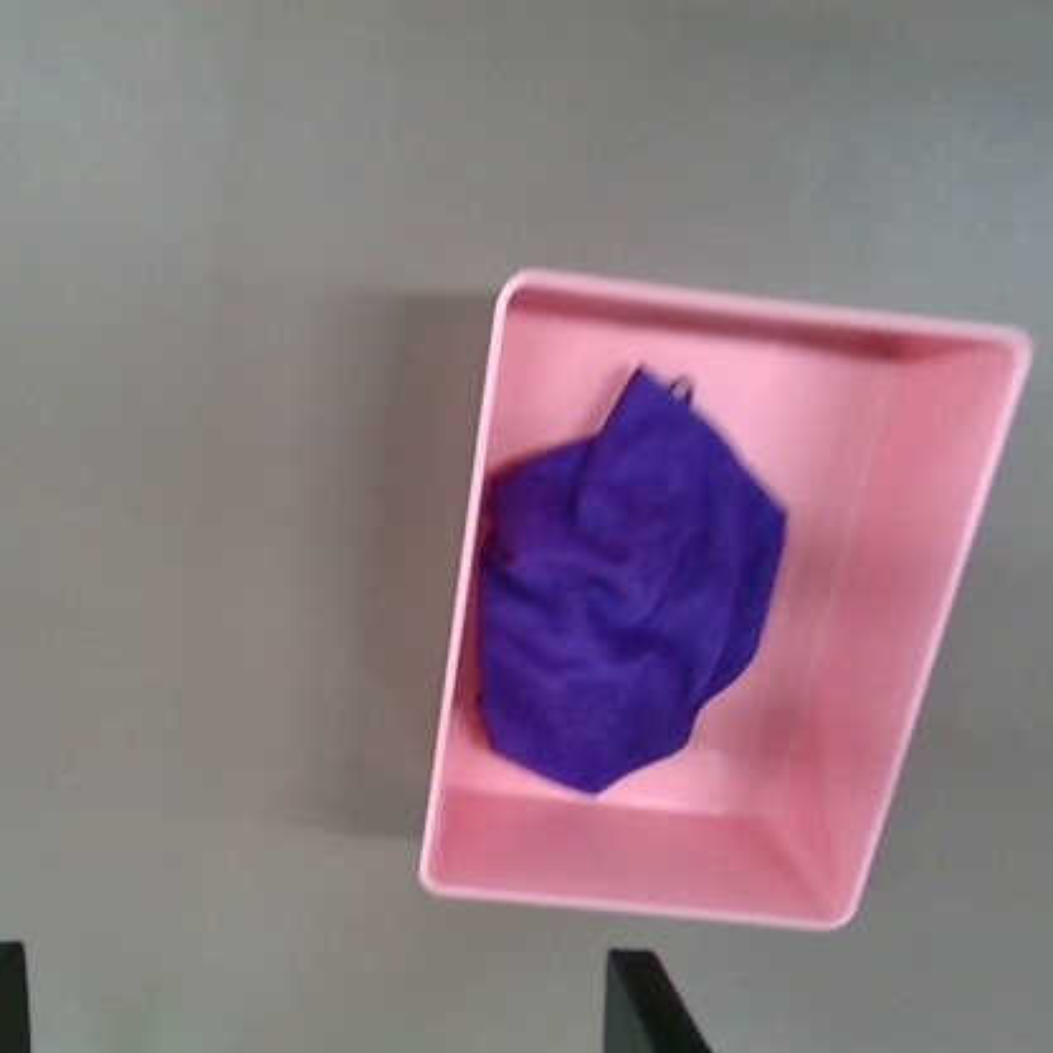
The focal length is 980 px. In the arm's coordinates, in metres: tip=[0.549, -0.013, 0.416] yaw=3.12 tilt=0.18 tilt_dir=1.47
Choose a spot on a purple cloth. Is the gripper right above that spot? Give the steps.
Purple cloth: pixel (634, 542)
Where the gripper would land: (375, 501)
Offset right in the image ≈ 0.144 m
Offset up in the image ≈ -0.020 m
Image right, in the arm's axes = (cos(yaw), sin(yaw)) = (cos(3.12), sin(3.12)) = (-1.000, 0.022)
Image up, in the arm's axes = (-sin(yaw), cos(yaw)) = (-0.022, -1.000)
Move = offset right × image right + offset up × image up = 0.144 × (-1.000, 0.022) + (-0.020) × (-0.022, -1.000) = (-0.144, 0.023) m
New position = tip + move = (0.549, -0.013) + (-0.144, 0.023) = (0.405, 0.010) m
Distance to move = √((-0.144)² + 0.023²) = 0.146 m
Lined up (within 0.02 m)? 0.146 ≥ 0.02, so no
